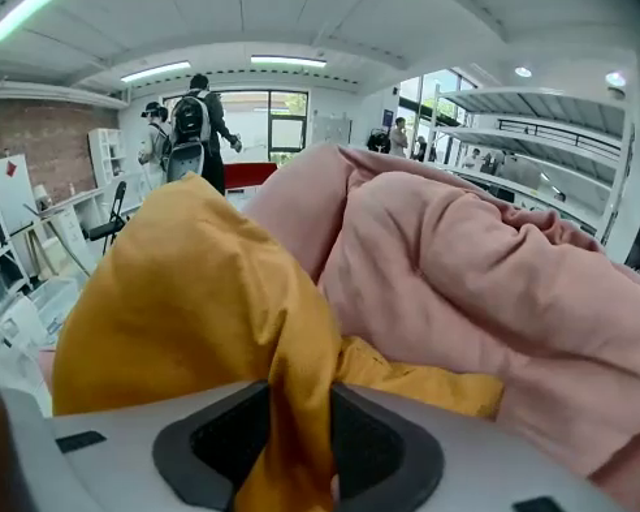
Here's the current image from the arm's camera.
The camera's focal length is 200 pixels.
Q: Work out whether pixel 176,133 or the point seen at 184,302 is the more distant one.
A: Pixel 176,133
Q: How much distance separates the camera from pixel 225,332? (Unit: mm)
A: 108 millimeters
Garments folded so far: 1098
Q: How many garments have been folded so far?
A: 1098 garments
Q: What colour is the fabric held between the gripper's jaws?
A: Mustard yellow
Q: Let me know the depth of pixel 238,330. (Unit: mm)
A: 111 millimeters
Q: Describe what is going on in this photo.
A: A gripper is holding a piece of yellow fabric, with a large heap of pink fabric right beside it. Behind them is a bright room with white shelving, metal racks and large windows. Several people are standing in the background, one of them wearing a backpack.
